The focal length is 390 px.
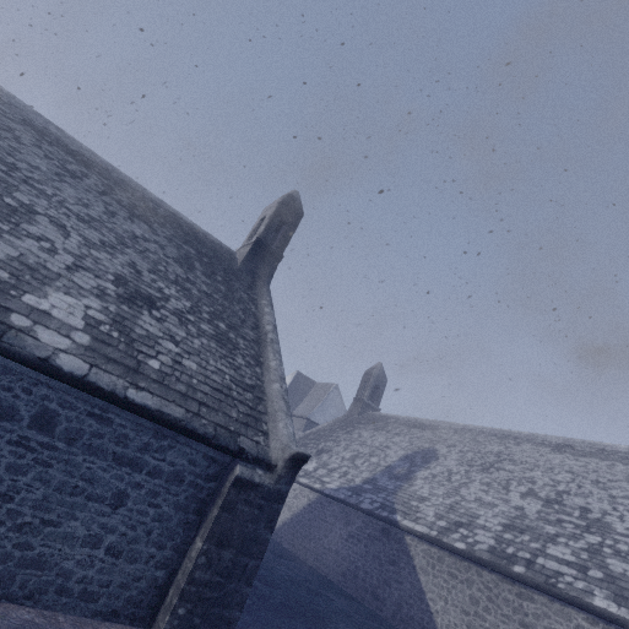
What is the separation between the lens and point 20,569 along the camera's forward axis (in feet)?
19.9

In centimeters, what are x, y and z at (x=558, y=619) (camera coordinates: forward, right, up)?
(1047, 642, -794)

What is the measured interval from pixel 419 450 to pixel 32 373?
19.0 meters

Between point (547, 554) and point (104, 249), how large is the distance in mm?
14921

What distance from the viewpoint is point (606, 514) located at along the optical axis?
12.9 m

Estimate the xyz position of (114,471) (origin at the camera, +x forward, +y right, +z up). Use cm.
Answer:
(677, -317, -248)

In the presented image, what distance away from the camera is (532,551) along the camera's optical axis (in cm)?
1221

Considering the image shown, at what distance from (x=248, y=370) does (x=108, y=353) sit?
339 centimetres

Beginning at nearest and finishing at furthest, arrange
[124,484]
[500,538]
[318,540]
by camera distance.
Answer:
1. [124,484]
2. [500,538]
3. [318,540]

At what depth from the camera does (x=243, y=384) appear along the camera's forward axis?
9.34 m

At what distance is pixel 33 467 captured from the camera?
6.23 metres

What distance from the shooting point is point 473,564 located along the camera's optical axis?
42.0 ft

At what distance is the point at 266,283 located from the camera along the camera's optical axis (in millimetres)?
14641

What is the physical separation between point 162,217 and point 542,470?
1793 cm

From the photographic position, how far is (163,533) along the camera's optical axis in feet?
23.2

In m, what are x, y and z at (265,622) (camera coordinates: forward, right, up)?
(9.26, -1.02, -6.69)

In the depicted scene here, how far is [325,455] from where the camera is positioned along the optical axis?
24.0 metres

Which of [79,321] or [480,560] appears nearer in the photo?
[79,321]

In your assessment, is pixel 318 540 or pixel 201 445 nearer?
pixel 201 445

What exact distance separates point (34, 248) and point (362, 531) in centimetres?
1551

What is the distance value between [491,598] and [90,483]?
38.6ft

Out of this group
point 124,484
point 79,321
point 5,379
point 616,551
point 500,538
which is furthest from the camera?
point 500,538

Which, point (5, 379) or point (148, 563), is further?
point (148, 563)
